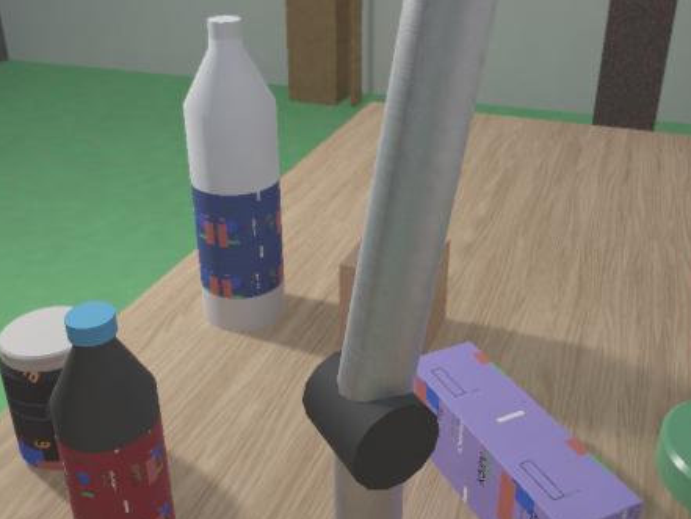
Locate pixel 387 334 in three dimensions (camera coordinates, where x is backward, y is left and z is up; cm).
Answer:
(-38.5, -2.1, -3.8)

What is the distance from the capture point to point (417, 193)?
355 mm

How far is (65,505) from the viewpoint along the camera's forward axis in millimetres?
587

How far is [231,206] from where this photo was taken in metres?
0.72

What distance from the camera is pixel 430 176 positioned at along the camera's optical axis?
35.2 cm

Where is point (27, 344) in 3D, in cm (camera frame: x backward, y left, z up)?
(-57.8, 24.2, -6.4)

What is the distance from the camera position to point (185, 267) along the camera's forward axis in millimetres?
912

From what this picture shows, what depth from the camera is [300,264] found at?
3.011ft

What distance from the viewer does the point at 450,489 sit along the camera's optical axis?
600 mm

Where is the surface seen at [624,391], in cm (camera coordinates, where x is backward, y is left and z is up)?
(-70.6, -25.6, -12.0)

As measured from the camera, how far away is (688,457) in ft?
1.91

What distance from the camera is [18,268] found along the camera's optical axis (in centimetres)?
232.1
